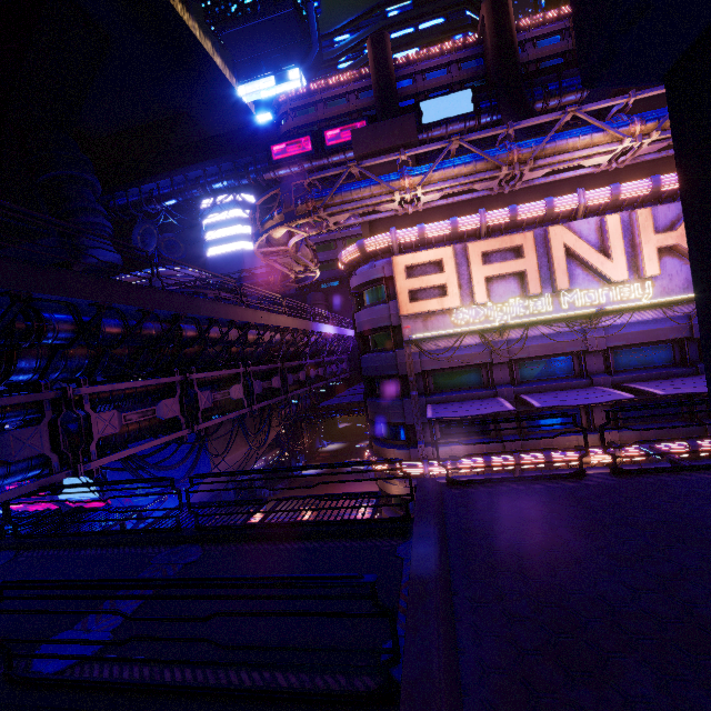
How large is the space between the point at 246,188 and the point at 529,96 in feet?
131

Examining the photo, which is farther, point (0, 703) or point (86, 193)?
point (86, 193)

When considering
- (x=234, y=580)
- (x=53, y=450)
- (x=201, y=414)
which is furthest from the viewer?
(x=201, y=414)

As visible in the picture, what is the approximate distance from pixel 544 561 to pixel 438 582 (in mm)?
1442

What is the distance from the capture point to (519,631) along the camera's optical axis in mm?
3510

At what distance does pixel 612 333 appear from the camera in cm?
1886

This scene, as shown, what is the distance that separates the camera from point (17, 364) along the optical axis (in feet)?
29.7

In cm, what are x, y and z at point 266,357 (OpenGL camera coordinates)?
(-587, -11, -2334)

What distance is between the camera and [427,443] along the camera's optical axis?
2172cm

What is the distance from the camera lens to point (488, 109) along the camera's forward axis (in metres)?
44.8

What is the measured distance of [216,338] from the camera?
15898 mm

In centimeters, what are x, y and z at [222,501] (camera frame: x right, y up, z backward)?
(-392, -432, -1051)

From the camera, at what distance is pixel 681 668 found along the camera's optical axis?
2.93 metres

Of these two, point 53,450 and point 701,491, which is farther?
point 53,450

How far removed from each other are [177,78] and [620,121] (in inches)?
2904

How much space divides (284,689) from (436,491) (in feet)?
13.4

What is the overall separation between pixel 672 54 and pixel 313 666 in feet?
18.5

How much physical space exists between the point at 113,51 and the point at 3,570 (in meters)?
75.8

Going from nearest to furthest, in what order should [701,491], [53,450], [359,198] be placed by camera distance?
[701,491]
[53,450]
[359,198]

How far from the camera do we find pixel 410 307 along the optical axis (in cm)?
1978

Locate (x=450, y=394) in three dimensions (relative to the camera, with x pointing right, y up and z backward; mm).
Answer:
(5669, -2354, -21219)

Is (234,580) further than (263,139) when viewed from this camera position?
No

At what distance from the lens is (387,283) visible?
72.7 ft
